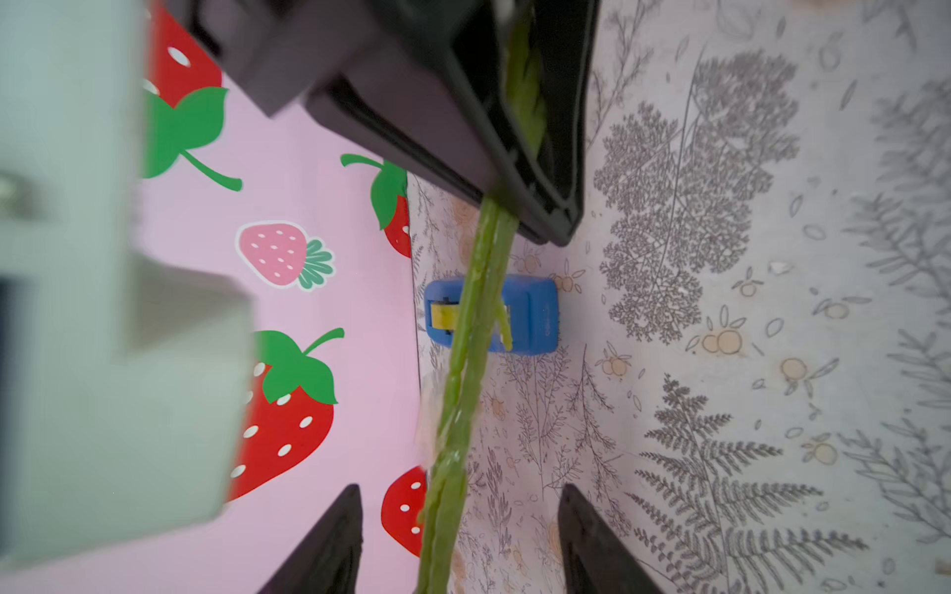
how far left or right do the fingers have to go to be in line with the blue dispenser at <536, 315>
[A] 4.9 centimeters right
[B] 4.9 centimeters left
[A] 4.9 centimeters right
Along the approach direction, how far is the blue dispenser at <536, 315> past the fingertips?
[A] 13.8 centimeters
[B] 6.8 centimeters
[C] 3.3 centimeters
[A] 13.8 centimeters
